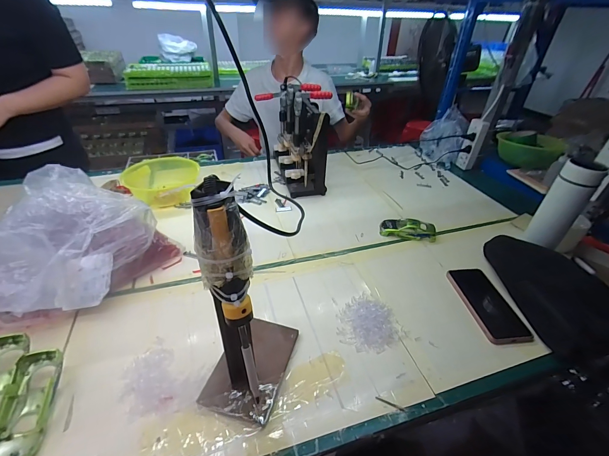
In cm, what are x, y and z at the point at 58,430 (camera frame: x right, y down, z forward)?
(-31.6, 26.1, 38.5)

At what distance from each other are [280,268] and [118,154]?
167.5 centimetres

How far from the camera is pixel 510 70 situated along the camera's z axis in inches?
31.11

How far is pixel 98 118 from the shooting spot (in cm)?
206.0

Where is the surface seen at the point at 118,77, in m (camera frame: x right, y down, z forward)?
(-1.197, -0.966, 1.922)

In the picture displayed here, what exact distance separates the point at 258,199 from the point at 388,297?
0.434 meters

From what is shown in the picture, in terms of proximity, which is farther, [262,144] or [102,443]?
[262,144]

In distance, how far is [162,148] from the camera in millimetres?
2221

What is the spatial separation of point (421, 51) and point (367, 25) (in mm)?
1281

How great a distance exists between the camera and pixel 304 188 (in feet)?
2.768

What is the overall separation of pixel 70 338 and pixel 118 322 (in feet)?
0.226

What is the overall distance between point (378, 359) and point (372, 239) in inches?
11.96

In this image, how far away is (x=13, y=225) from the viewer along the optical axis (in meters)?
0.398

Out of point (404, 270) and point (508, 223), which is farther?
point (508, 223)

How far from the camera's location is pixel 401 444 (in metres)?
0.924

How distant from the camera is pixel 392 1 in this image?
2.121 meters

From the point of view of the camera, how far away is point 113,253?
1.788ft

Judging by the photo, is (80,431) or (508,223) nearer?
(80,431)

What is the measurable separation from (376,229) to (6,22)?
111.4 centimetres

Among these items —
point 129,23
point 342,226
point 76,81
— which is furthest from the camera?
point 129,23

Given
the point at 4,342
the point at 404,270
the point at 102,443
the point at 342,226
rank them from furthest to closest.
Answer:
the point at 342,226, the point at 404,270, the point at 4,342, the point at 102,443

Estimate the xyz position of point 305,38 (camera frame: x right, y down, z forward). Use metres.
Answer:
(0.002, -0.721, 1.133)

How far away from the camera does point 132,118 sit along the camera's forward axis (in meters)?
2.132
